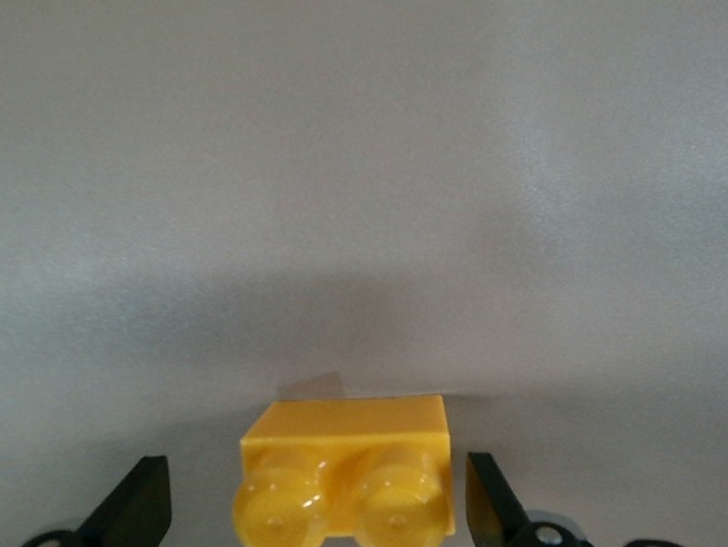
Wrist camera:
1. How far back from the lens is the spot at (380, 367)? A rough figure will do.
Approx. 18 cm
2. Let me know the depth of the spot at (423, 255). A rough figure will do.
Approx. 18 cm
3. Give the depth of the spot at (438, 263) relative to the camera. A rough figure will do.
Approx. 18 cm
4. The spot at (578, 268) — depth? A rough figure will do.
Approx. 17 cm
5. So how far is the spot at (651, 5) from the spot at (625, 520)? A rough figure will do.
Approx. 18 cm
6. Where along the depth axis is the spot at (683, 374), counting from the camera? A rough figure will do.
Approx. 17 cm
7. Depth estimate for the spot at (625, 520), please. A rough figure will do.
Approx. 18 cm
